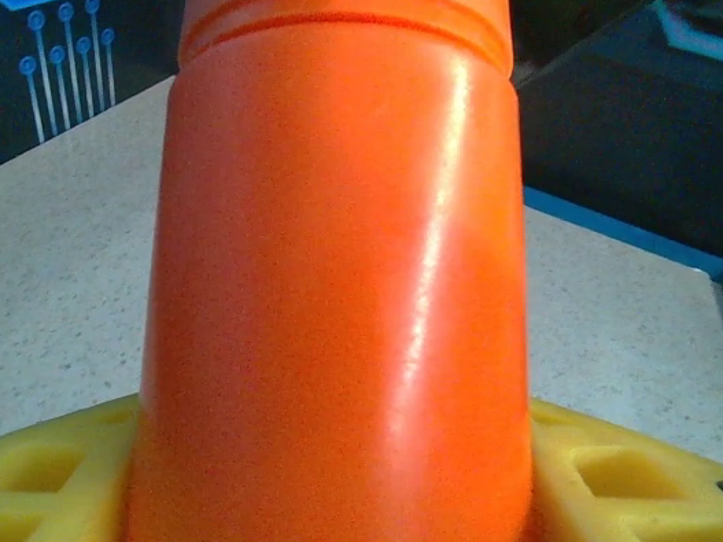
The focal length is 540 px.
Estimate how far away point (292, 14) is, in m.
0.059
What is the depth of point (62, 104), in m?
0.571
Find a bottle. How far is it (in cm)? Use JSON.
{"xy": [331, 240], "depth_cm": 5.5}
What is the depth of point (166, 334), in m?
0.061
